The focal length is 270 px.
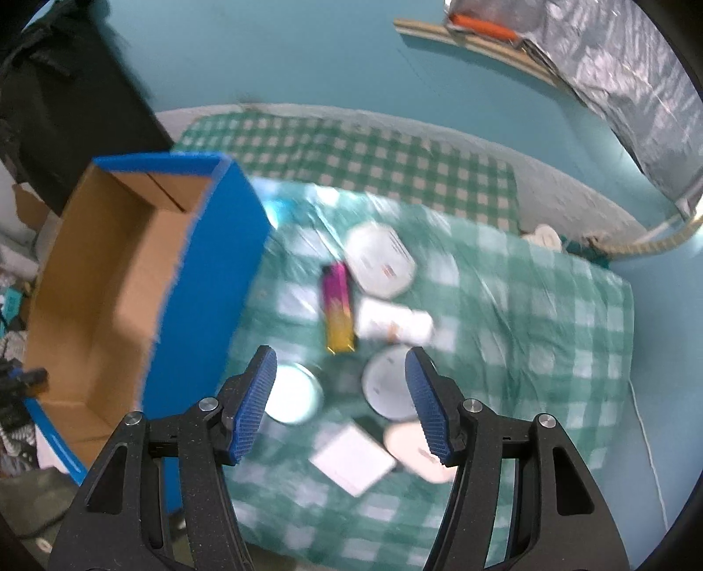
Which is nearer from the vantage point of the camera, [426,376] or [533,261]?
[426,376]

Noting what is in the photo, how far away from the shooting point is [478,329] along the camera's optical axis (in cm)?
22.8

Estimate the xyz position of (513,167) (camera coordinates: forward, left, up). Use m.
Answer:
(0.661, -0.538, 0.363)

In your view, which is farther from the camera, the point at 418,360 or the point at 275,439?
the point at 275,439

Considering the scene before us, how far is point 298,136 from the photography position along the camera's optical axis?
728mm

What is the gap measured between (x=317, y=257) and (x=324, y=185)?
47.3 cm

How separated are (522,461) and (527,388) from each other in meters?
0.199

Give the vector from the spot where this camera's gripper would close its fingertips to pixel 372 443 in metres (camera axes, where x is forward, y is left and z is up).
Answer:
(0.053, -0.023, -0.086)

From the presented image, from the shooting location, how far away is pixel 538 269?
238 mm

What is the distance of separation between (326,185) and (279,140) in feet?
0.834

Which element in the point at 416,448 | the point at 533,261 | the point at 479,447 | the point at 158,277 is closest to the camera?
the point at 479,447

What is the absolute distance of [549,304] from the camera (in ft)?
0.744

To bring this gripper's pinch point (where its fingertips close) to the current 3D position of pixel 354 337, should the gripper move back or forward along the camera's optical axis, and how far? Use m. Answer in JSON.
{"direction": "forward", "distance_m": 0.104}

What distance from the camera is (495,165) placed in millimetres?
654

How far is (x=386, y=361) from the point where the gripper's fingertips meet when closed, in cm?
8.2

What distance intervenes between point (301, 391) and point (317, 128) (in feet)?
2.539

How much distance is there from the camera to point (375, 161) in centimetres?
69.0

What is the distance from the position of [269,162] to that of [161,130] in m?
0.728

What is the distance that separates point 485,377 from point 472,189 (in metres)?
0.601

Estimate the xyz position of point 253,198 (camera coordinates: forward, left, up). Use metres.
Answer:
(0.212, 0.073, 0.072)

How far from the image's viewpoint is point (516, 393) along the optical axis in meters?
0.206

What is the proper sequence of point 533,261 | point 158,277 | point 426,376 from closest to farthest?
point 426,376 < point 533,261 < point 158,277

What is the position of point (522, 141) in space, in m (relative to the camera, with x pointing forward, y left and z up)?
(0.563, -0.515, 0.405)

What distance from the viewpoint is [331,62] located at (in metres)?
0.542

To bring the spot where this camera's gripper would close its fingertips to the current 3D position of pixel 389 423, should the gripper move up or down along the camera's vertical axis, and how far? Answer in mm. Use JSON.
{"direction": "down", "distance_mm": 84}

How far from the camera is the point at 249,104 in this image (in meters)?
0.755
